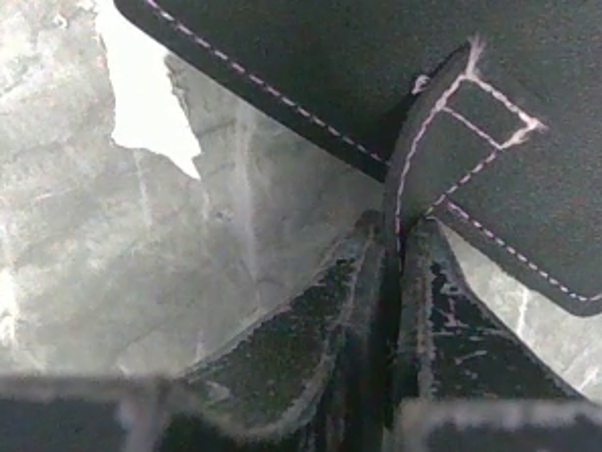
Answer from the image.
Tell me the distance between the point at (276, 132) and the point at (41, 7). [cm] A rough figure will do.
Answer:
The distance is about 4 centimeters.
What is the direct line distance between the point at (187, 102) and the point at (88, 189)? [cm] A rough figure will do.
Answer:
Around 2 centimeters.
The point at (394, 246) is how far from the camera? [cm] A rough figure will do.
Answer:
Approximately 13 centimeters.
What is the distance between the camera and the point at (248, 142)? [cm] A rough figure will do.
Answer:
Estimated at 14 centimeters.
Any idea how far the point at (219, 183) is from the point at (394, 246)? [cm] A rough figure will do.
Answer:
Close to 3 centimeters.
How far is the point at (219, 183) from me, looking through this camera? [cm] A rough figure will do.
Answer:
Its depth is about 14 centimeters.
